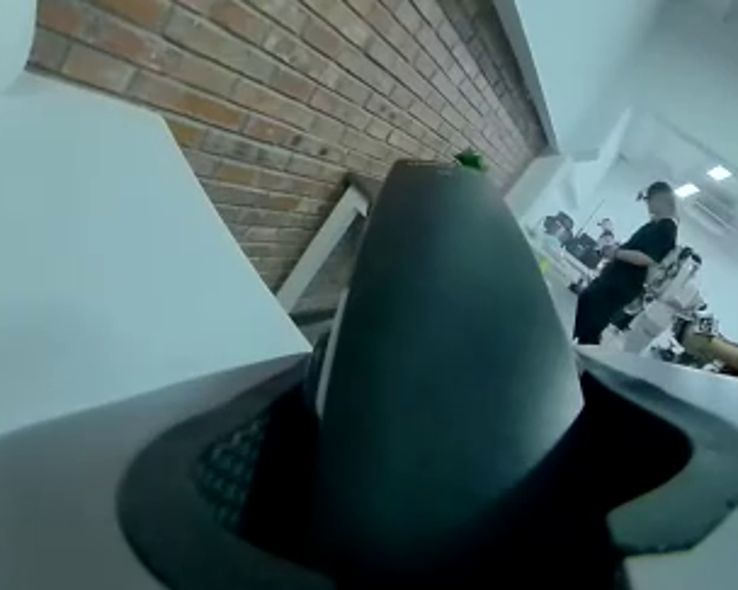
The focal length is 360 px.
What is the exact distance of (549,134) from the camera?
181.4cm

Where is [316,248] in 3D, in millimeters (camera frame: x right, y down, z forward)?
(-160, -136, 1129)

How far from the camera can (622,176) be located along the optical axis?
4332mm

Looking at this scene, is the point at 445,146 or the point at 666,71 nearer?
the point at 445,146

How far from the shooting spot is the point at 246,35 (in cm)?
51.6

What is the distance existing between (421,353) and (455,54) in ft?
3.56

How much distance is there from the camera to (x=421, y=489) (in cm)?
7.9

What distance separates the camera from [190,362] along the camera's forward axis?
0.30 metres

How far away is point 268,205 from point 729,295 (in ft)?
19.17

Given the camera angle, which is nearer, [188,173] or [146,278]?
[146,278]

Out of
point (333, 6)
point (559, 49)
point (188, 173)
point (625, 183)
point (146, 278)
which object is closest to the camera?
point (146, 278)

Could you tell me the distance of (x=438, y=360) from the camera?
0.306ft

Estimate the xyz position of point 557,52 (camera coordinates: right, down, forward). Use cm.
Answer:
(68.1, -86.2, 101.2)

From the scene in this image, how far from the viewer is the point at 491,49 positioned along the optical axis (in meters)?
0.97

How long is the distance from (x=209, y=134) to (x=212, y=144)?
2.5cm

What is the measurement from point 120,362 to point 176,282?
0.11 metres

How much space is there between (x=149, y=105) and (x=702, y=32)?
3135 millimetres

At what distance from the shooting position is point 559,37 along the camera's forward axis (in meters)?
0.94

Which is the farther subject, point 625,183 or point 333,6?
point 625,183

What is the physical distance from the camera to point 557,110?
144.7 cm

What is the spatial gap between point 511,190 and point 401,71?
1.81 meters

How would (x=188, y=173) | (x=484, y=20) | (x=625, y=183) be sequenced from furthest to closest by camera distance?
(x=625, y=183) > (x=484, y=20) > (x=188, y=173)

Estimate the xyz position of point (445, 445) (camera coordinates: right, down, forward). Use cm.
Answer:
(1.6, 3.4, 8.3)
